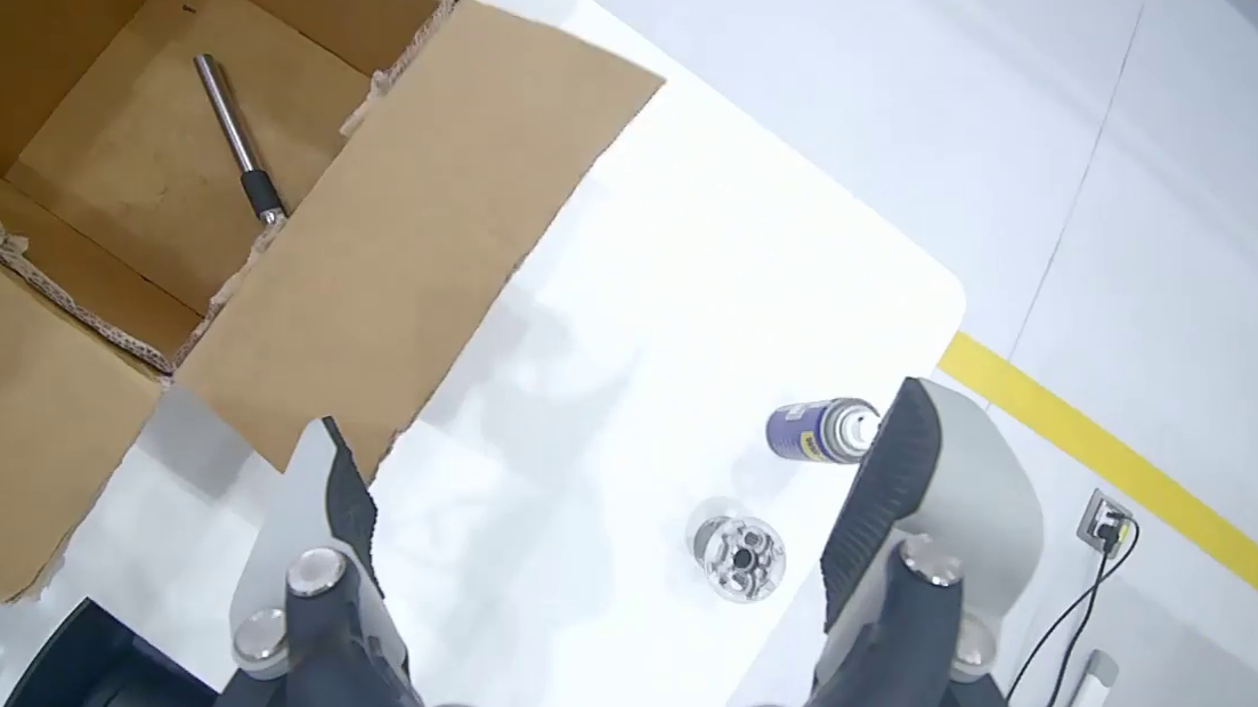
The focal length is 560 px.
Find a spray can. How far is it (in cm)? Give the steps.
Location: (827, 431)
Endpoints: (822, 400), (822, 461)
Span in pixels = 461 - 400 = 61 px
Real span ~ 4.1 cm
Distance = focal length * real span / span in pixels = 560 * 4.1 / 61 = 37.6 cm
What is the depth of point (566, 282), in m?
0.422
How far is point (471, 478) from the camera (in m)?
0.401
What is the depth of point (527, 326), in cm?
41.6
